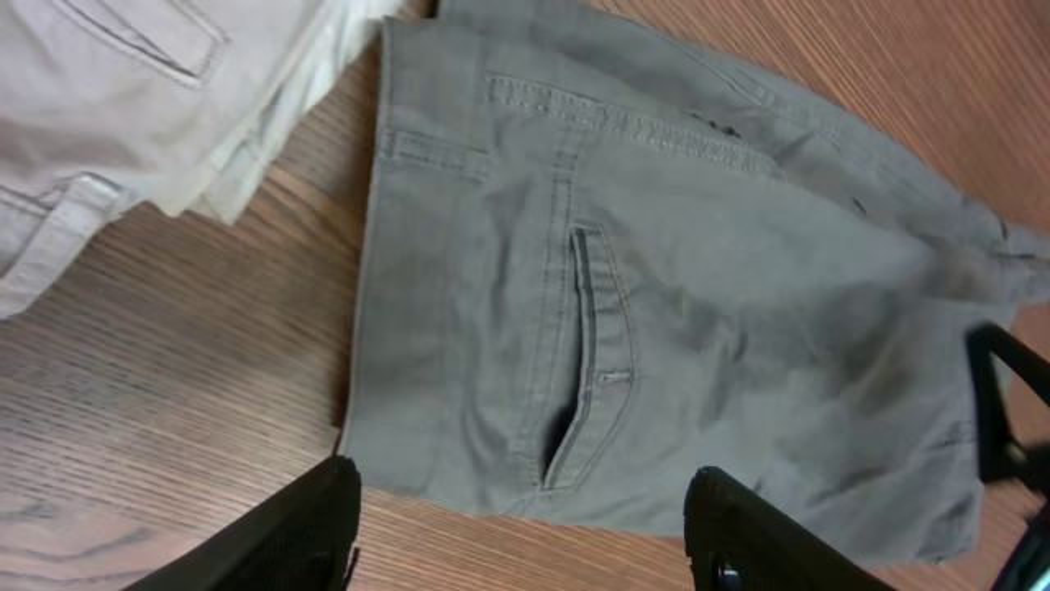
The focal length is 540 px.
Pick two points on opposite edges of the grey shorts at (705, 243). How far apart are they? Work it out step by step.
Real size ≈ 27.6 cm
Endpoints: (668, 535), (729, 56)
Size in the image = √((729 - 668)² + (535 - 56)²) = 483 px
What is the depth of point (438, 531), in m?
0.28
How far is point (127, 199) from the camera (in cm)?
17.0
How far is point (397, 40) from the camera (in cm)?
19.0
